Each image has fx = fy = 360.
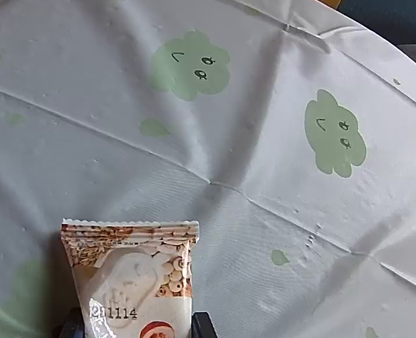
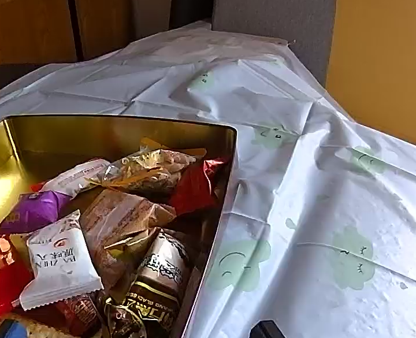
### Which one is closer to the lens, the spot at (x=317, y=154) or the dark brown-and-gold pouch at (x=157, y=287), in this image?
The dark brown-and-gold pouch at (x=157, y=287).

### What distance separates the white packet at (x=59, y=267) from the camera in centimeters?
19.0 centimetres.

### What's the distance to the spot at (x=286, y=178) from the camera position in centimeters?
35.5 centimetres.

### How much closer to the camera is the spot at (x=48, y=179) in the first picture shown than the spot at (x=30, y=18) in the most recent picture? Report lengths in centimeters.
84.5 centimetres.

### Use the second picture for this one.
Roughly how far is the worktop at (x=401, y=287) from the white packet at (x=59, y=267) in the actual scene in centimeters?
26.2 centimetres.

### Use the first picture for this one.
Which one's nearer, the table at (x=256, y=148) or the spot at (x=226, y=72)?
The table at (x=256, y=148).

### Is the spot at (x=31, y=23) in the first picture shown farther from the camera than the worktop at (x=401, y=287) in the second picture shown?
No.

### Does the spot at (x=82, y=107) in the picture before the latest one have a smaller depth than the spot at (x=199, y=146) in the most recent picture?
Yes.

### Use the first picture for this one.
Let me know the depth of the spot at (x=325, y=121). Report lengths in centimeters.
21.0 centimetres.

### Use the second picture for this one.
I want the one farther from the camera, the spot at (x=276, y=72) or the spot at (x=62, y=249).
The spot at (x=276, y=72).

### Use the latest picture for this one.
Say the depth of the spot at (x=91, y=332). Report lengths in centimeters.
20.2 centimetres.

